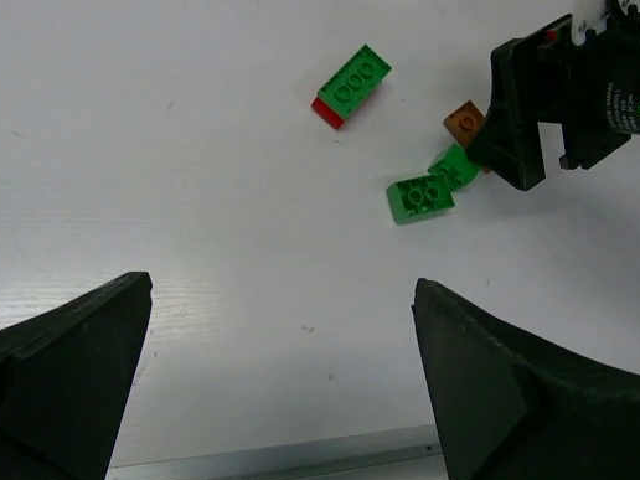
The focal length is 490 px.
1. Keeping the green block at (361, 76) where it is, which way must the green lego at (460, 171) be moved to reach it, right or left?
left
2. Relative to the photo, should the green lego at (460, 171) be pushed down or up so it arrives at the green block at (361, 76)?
up
